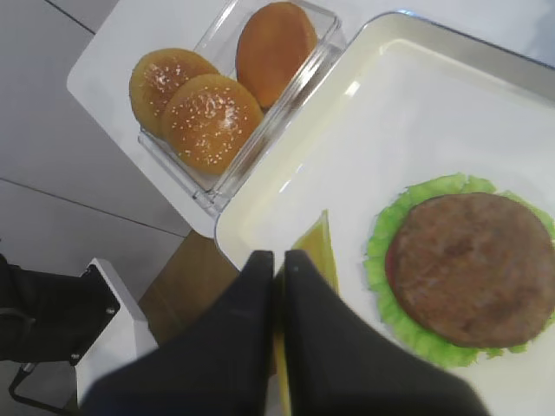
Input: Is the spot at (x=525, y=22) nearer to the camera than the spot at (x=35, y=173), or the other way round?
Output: The spot at (x=525, y=22)
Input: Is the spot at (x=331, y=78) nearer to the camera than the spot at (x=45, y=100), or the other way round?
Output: The spot at (x=331, y=78)
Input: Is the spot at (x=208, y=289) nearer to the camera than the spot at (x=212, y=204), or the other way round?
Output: The spot at (x=212, y=204)
